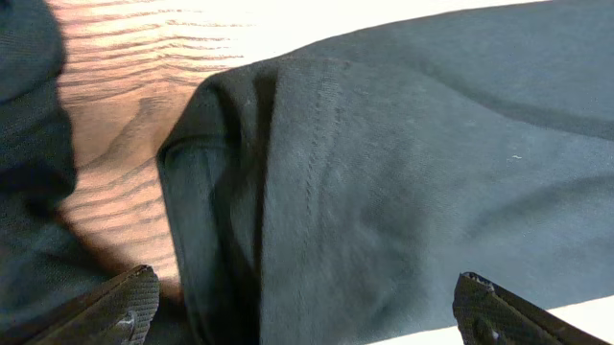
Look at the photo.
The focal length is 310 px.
Tell me whether the black cloth located at (385, 159) is left or right of the end effector. Hmm, right.
What's the remaining forward stroke to the black cloth located at (385, 159), in centimetres? A rough figure will do. It's 7 cm.
